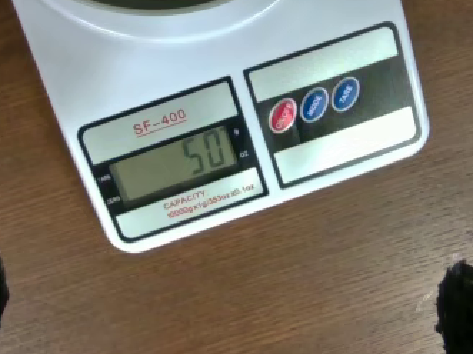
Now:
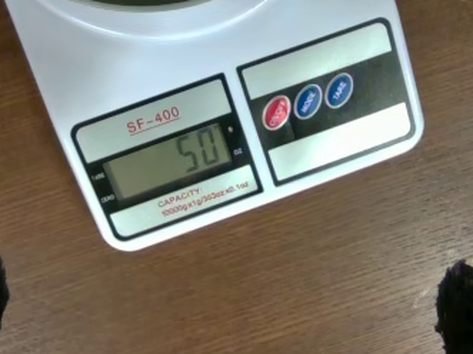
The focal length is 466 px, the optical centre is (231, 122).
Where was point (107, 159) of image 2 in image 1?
[114, 160]
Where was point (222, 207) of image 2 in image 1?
[227, 210]
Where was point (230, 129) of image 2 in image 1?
[236, 131]
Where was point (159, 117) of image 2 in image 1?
[166, 119]
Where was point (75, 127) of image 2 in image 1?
[81, 129]
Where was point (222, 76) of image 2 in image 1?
[228, 79]
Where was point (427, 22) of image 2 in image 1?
[433, 26]
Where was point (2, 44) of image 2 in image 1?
[8, 45]
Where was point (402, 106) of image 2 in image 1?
[407, 110]
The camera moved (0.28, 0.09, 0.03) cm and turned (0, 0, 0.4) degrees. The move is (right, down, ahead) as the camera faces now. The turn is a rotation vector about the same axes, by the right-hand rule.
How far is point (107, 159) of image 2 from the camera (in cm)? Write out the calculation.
In image 1: (114, 160)
Lens distortion: small
With the camera's turn undone = (114, 160) rotated by (0, 0, -0.4) degrees = (114, 161)
Shift in x = 114 - 107 = 7 px, too small to triangulate
Depth: about 19.7 cm
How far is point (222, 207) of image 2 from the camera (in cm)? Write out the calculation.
In image 1: (227, 210)
Lens distortion: small
With the camera's turn undone = (227, 210) rotated by (0, 0, -0.4) degrees = (228, 210)
Shift in x = 228 - 222 = 6 px, too small to triangulate
Depth: about 20.6 cm
